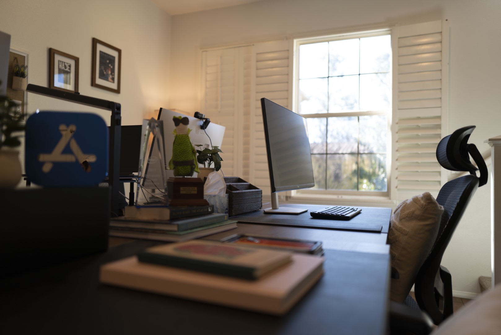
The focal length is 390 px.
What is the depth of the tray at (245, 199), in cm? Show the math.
Edges: (235, 176), (235, 215)
True size ≈ 17.2 cm
Size in the image = 215 - 176 = 39 px
Distance from the camera = focal length × true size / size in the image = 390 × 17.2 / 39 = 172.0 cm
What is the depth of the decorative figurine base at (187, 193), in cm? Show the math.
Edges: (167, 191), (203, 191)
True size ≈ 10.7 cm
Size in the image = 203 - 167 = 36 px
Distance from the camera = focal length × true size / size in the image = 390 × 10.7 / 36 = 115.9 cm
